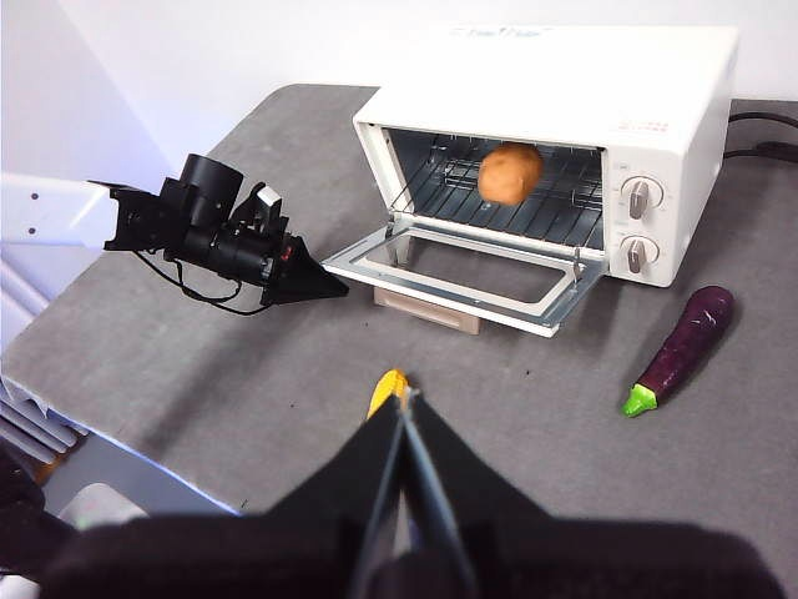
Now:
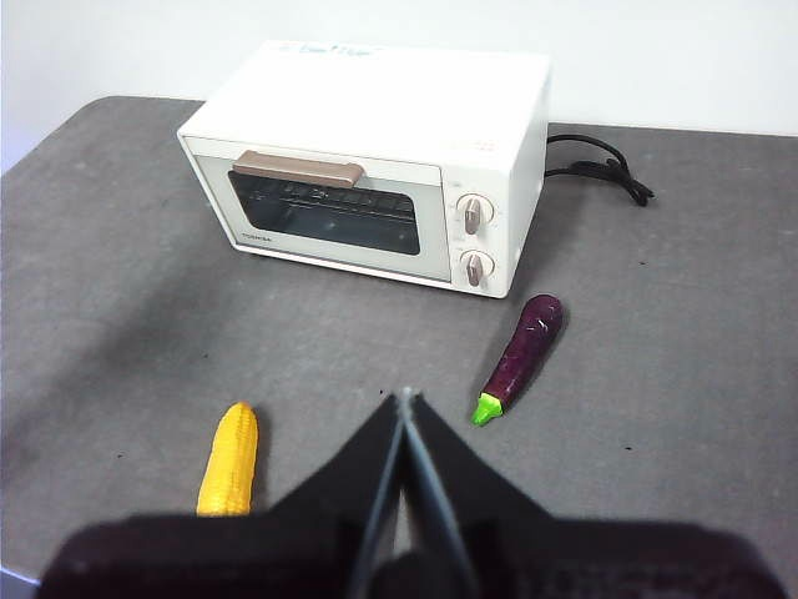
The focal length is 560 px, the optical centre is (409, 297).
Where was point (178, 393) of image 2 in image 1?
[342, 356]
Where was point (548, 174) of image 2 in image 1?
[727, 155]
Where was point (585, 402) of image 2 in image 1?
[753, 404]
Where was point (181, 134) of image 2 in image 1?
[356, 119]
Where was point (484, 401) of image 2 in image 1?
[637, 392]
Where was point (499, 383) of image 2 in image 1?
[655, 376]
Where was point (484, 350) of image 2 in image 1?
[640, 340]
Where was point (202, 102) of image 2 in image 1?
[377, 88]
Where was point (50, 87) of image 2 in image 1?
[243, 78]
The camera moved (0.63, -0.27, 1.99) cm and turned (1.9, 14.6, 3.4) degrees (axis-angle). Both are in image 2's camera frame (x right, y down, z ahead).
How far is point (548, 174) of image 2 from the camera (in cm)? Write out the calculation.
Same point in image 1: (727, 155)
Lens distortion: small
Without the rotation = (727, 155) rotated by (-1.9, -14.6, -3.4) degrees = (550, 175)
Disparity in x = 550 - 548 = 2 px, too small to triangulate
Estimated depth ≈ 79.8 cm
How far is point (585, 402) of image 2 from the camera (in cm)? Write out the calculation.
Same point in image 1: (753, 404)
Lens distortion: small
Without the rotation = (753, 404) rotated by (-1.9, -14.6, -3.4) degrees = (587, 396)
Disparity in y = 396 - 402 = -6 px, too small to triangulate
Estimated depth ≈ 56.3 cm
